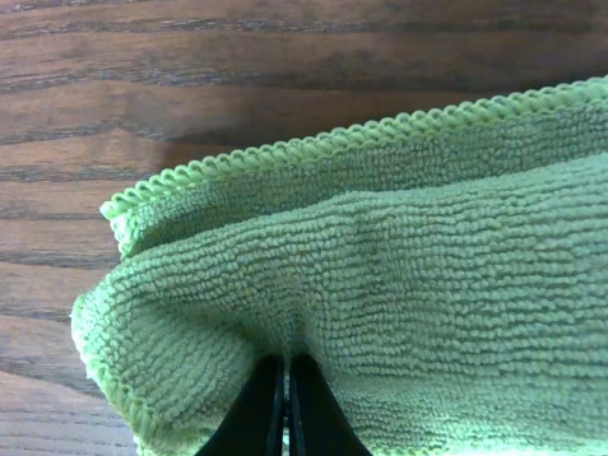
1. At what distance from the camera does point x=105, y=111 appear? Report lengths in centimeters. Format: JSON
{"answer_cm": 9.2}
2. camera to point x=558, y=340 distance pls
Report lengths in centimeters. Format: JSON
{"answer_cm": 6.9}
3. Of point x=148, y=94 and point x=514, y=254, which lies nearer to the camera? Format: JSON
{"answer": "point x=514, y=254"}
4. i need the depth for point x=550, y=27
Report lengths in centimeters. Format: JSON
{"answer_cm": 8.0}
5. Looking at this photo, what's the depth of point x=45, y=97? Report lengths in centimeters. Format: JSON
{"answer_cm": 9.3}
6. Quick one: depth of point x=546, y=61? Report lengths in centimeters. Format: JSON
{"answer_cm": 8.1}
